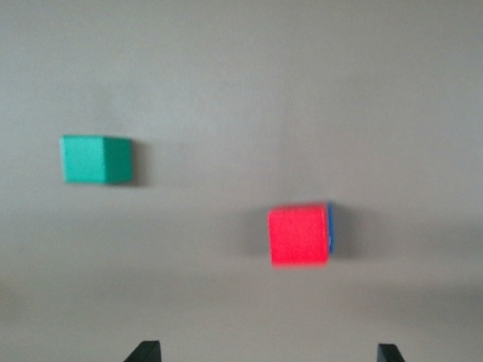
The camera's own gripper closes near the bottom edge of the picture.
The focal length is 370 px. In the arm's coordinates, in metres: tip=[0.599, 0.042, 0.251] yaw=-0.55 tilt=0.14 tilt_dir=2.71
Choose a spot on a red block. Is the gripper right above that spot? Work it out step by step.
Red block: pixel (299, 236)
Where the gripper would land: (309, 263)
Gap right in the picture ≈ -0.008 m
Gap up in the picture ≈ 0.024 m
Picture right, in the arm's axes = (cos(yaw), sin(yaw)) = (cos(-0.55), sin(-0.55)) = (0.853, -0.523)
Picture up, in the arm's axes = (-sin(yaw), cos(yaw)) = (0.523, 0.853)
Move = gap right × picture right + gap up × picture up = -0.008 × (0.853, -0.523) + 0.024 × (0.523, 0.853) = (0.006, 0.025) m
Goal = tip + move = (0.599, 0.042) + (0.006, 0.025) = (0.605, 0.067) m
Distance to move = √(0.006² + 0.025²) = 0.026 m
Lined up (within 0.02 m)? 0.026 ≥ 0.02, so no
